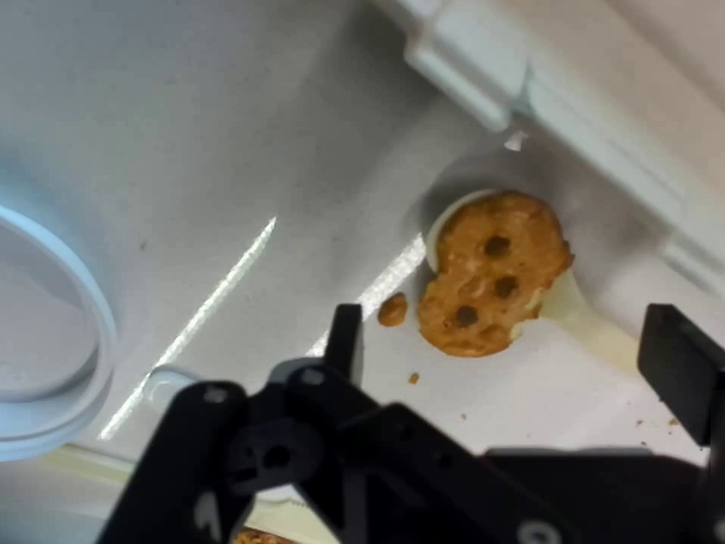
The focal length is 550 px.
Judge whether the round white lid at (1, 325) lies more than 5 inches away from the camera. Yes.
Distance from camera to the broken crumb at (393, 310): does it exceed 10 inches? No.
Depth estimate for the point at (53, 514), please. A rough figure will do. 9 inches.
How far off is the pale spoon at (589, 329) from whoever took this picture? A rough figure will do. 7 inches.
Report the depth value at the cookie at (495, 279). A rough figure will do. 7 inches.
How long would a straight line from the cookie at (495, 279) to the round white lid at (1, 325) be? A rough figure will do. 6 inches.
